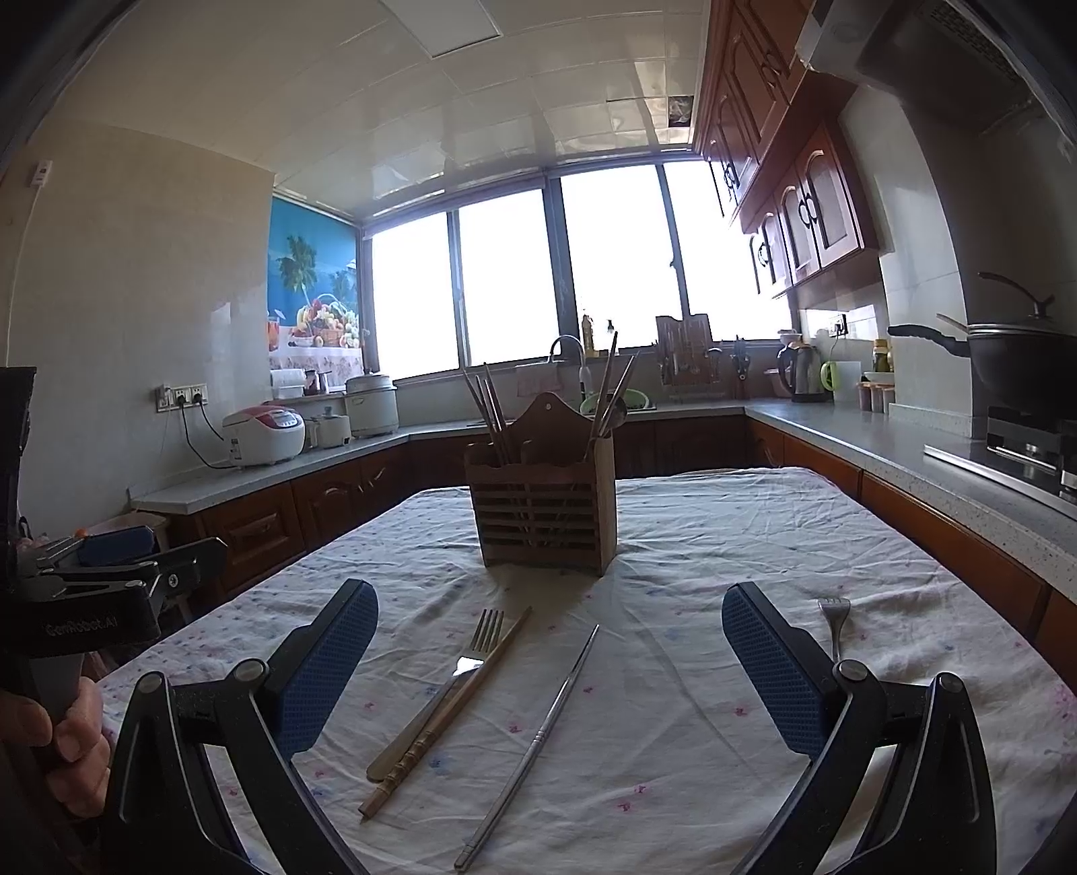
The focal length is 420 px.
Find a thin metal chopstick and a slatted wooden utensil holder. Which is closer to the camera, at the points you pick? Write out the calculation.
Thin metal chopstick: pixel (517, 776), depth ≈ 17.3 cm
Slatted wooden utensil holder: pixel (544, 509), depth ≈ 42.1 cm
Comparison: 17.3 < 42.1
Answer: thin metal chopstick
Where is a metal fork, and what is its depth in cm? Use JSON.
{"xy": [488, 633], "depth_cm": 31.9}
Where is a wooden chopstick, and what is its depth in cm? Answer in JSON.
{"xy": [443, 718], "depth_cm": 21.7}
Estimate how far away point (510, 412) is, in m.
2.237
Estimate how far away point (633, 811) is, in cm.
14.1
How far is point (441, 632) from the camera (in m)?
0.326
